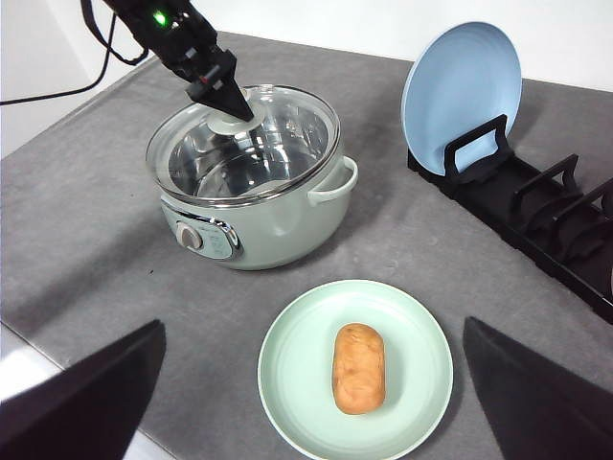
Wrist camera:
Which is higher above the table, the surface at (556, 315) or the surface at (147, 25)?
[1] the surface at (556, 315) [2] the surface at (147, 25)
2
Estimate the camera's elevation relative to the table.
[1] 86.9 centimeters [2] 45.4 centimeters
2
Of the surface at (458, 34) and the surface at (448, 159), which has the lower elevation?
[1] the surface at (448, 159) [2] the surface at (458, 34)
1
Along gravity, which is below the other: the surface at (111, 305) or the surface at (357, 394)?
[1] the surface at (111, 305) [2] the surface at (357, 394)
1
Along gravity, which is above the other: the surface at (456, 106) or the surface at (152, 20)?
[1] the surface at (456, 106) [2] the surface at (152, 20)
2
